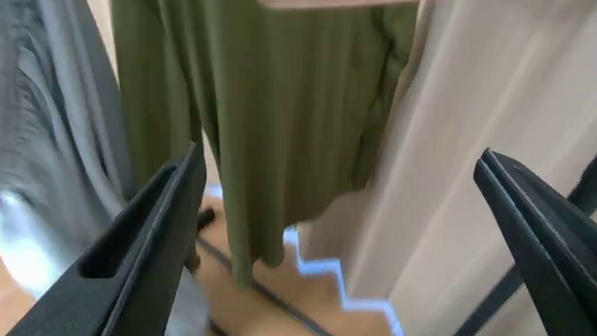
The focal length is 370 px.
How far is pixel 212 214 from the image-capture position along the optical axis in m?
1.191

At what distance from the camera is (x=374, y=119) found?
0.755 metres

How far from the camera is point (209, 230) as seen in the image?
3.701 feet

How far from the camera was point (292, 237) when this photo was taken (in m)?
1.145

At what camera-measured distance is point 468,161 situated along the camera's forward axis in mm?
685

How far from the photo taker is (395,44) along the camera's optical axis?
64.0 cm

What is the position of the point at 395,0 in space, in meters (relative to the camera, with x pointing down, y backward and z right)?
(-0.265, -0.589, 0.153)

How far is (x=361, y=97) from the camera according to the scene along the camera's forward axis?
0.715 meters

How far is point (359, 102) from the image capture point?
720mm

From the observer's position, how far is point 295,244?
1125 mm
